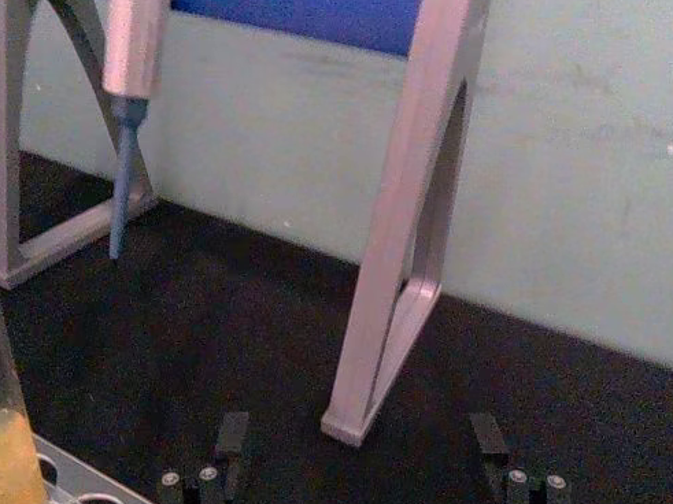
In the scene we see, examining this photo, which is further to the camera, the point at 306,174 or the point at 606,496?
the point at 306,174

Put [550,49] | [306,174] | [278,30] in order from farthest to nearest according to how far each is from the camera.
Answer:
[306,174]
[550,49]
[278,30]

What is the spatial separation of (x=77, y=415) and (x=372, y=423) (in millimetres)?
173

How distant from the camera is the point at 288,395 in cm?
33.9

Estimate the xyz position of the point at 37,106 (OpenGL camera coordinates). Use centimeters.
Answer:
(-30.6, 14.9, -54.9)

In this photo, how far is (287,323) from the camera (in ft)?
1.29

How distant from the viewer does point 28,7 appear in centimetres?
33.8

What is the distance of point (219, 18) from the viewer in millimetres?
279

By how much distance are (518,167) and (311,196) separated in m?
0.17

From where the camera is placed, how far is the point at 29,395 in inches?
12.58

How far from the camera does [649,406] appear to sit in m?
0.36

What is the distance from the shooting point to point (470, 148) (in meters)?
0.38

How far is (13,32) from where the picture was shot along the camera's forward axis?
335 mm

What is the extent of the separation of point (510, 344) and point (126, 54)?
0.31 metres

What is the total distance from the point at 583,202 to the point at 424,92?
0.19 m

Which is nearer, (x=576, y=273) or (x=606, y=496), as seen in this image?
(x=606, y=496)

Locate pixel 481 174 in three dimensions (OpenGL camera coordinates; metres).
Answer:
(0.104, 0.055, -0.389)

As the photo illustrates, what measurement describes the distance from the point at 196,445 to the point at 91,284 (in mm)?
174

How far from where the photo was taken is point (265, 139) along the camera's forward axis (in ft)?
1.50

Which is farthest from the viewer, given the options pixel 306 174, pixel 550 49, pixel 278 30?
pixel 306 174

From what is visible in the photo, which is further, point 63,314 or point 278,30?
point 63,314

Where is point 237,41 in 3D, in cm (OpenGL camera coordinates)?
(-7.8, 16.5, -42.5)

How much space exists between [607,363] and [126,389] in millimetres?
331
